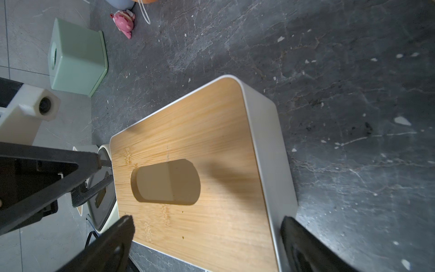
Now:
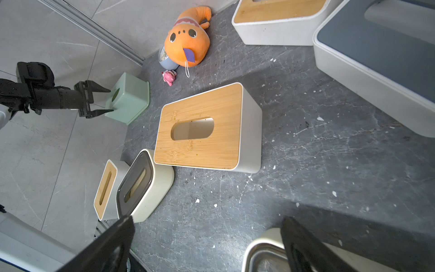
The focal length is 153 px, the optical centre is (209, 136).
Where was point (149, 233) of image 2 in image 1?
hidden
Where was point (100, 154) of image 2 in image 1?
[65, 137]
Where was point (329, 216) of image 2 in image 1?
out of view
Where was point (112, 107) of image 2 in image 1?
[55, 79]
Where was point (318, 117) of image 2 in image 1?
[398, 118]
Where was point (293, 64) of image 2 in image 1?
out of view
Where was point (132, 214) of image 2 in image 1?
[105, 226]
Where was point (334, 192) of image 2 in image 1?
[405, 262]
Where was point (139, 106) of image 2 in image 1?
[95, 73]
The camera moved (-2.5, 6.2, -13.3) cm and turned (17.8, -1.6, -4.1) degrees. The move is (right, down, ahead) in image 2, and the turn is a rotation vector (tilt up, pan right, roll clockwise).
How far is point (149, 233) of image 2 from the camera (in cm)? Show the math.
Match in image 1: hidden, so can't triangulate
Depth by eye ≈ 43.6 cm
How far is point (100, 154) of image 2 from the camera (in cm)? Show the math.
Match in image 1: (65, 137)
Lens distortion: small
Without the rotation = (65, 137) rotated by (-17.8, 1.6, 4.1) degrees = (66, 175)
Disparity in x = 66 - 100 = -34 px
Pixels from centre = 66 - 209 = -143 px
Depth = (focal length × move right - pixels from centre × move ahead) / disparity = (153 × (-2.5) - (-143) × (-13.3)) / (-34) = (-382.5 - 1901.9) / (-34) = -2284.4 / (-34) = 67.2 cm
